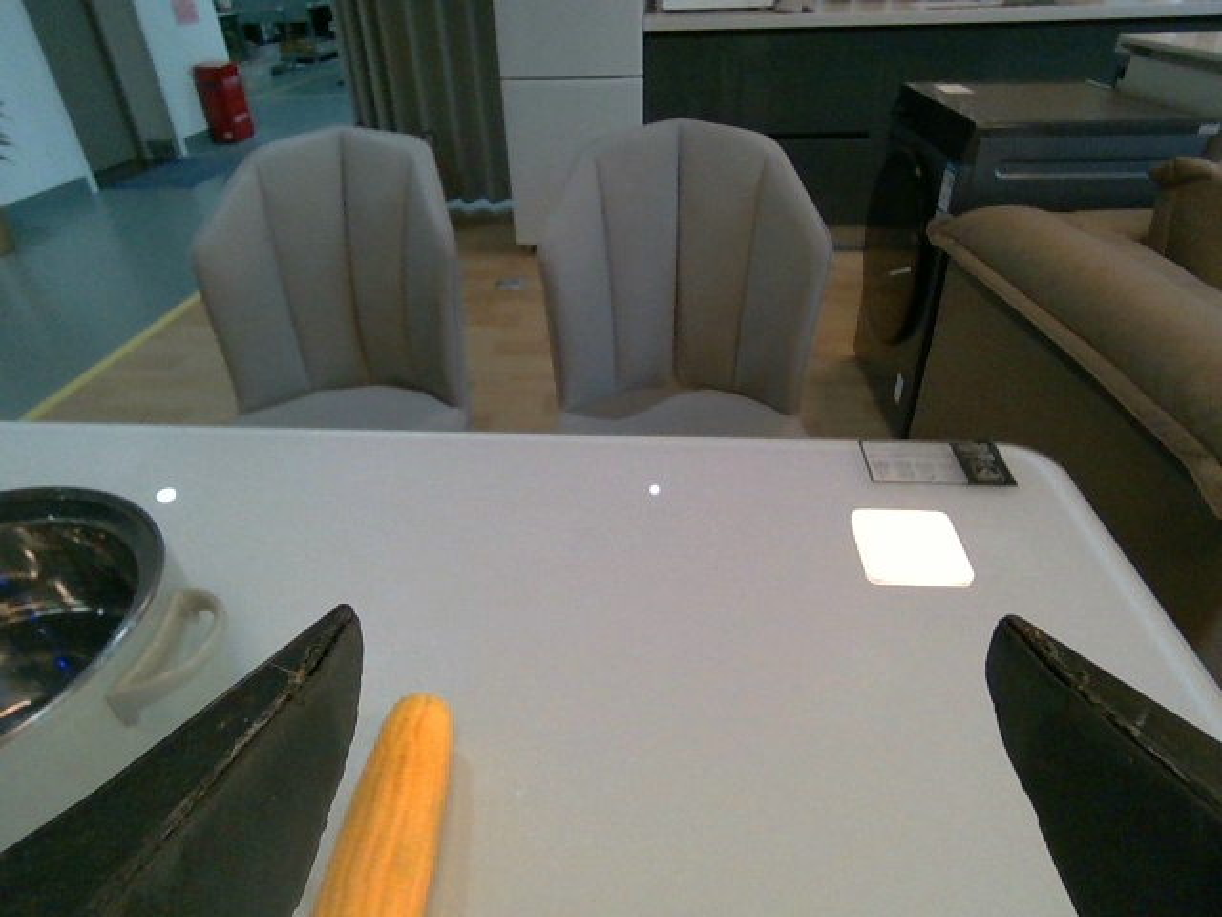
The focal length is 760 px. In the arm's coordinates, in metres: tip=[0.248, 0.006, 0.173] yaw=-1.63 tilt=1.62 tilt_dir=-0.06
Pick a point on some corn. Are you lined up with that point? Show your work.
Corn: pixel (392, 805)
Where the gripper would land if lowered vertically: below the image
Error right in the image ~ -0.130 m
Error up in the image ~ 0.187 m
Image right, in the arm's axes = (cos(yaw), sin(yaw)) = (cos(-1.63), sin(-1.63)) = (-0.059, -0.998)
Image up, in the arm's axes = (-sin(yaw), cos(yaw)) = (0.998, -0.059)
Move = error right * image right + error up * image up = -0.130 * (-0.059, -0.998) + 0.187 * (0.998, -0.059) = (0.194, 0.119) m
New position = tip + move = (0.248, 0.006) + (0.194, 0.119) = (0.442, 0.125) m
Length of the move = sqrt(0.194**2 + 0.119**2) = 0.228 m
Lined up (within 0.02 m)? 0.228 >= 0.02, so no
